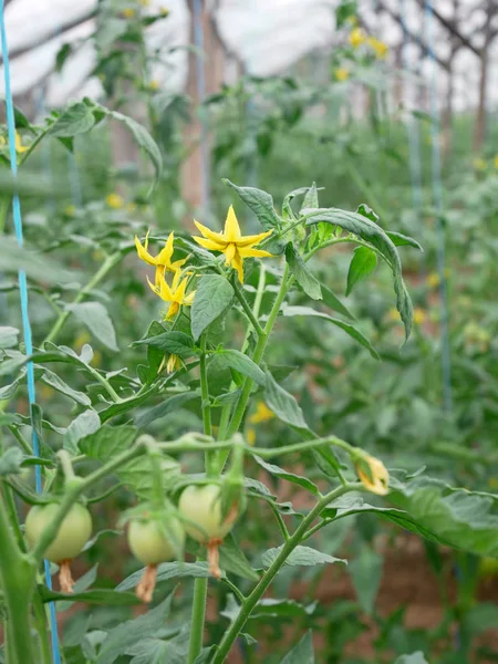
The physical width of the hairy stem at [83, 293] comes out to 0.5 cm.
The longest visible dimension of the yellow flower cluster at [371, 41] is 4.5 cm.
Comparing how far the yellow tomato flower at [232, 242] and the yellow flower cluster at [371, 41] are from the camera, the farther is the yellow flower cluster.
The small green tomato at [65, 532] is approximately 2.5 cm in width.
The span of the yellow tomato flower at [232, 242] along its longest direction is 3.6 cm.
